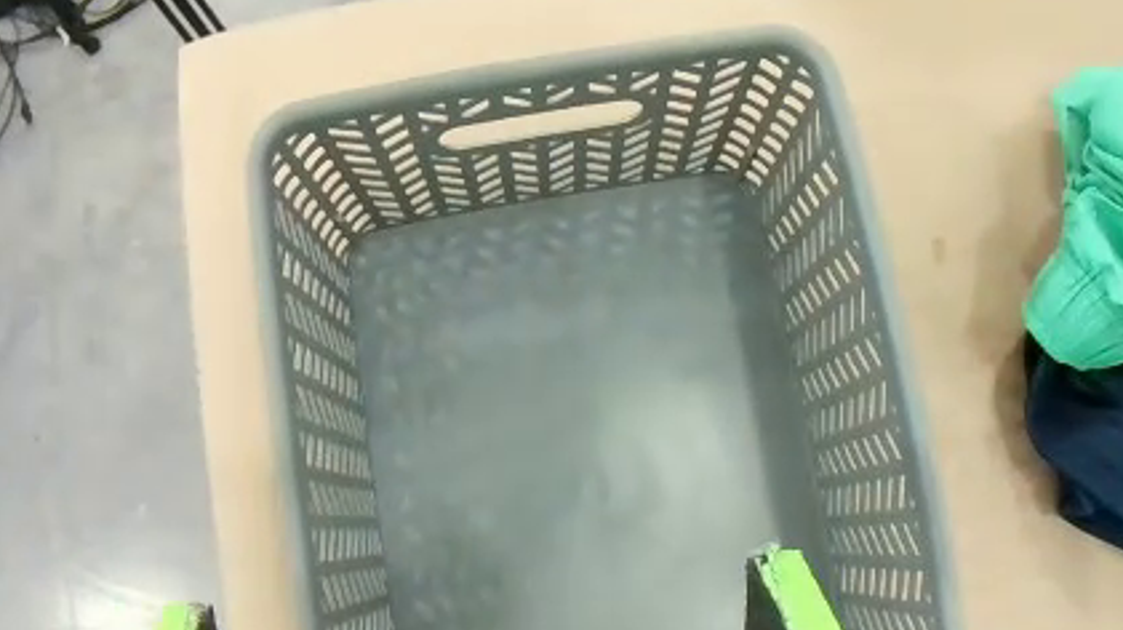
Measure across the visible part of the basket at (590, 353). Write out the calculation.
Physical size: about 21.9 cm
Edges: (303, 519), (915, 443)
Size in pixels = sqrt((915 - 303)^2 + (519 - 443)^2) = 617 px
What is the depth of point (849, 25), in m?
0.48
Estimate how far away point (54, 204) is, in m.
1.44
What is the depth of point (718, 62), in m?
0.36
